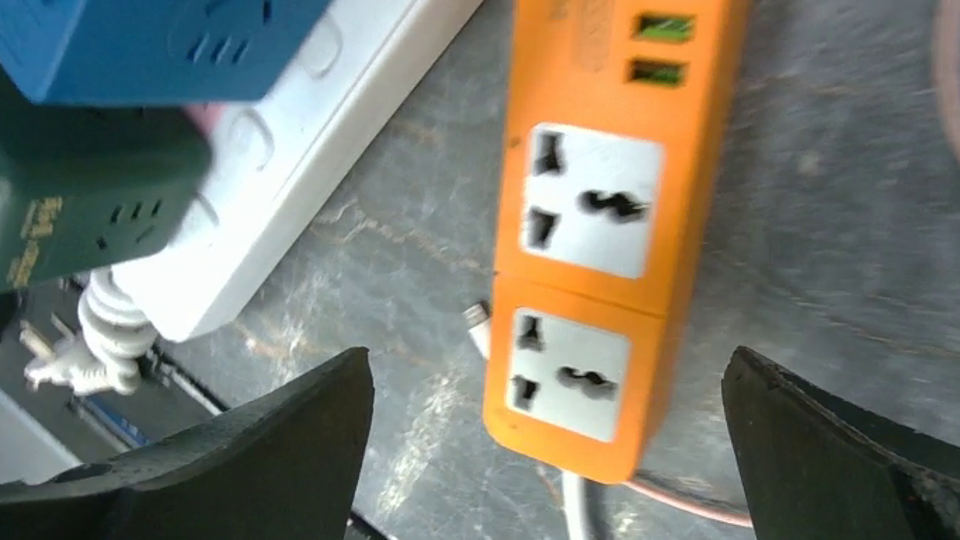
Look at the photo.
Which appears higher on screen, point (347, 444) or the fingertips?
The fingertips.
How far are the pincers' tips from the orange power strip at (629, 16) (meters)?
0.081m.
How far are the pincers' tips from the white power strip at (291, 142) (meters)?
0.105m.
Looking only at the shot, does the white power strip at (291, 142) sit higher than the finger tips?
Yes.
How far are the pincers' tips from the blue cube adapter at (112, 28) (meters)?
0.117m.
